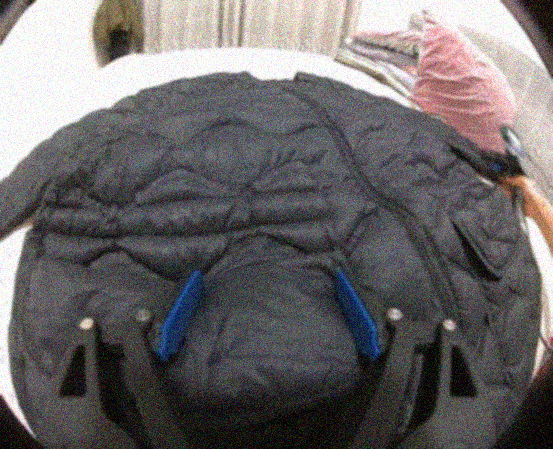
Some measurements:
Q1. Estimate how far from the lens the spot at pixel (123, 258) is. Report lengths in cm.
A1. 10.7 cm

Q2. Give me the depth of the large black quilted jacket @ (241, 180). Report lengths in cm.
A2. 14.6 cm

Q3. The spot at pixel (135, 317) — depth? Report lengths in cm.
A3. 6.1 cm

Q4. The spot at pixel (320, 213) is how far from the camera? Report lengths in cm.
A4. 13.3 cm

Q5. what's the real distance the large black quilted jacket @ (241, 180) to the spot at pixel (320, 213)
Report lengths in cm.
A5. 5.8 cm

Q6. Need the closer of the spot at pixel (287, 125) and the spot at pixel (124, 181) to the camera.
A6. the spot at pixel (124, 181)

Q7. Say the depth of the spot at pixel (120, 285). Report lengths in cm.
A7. 9.2 cm

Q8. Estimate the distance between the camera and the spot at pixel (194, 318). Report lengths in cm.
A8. 8.5 cm

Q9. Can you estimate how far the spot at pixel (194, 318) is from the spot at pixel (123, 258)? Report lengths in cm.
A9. 6.4 cm

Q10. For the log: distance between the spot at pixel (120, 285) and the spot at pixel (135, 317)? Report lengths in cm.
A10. 4.6 cm

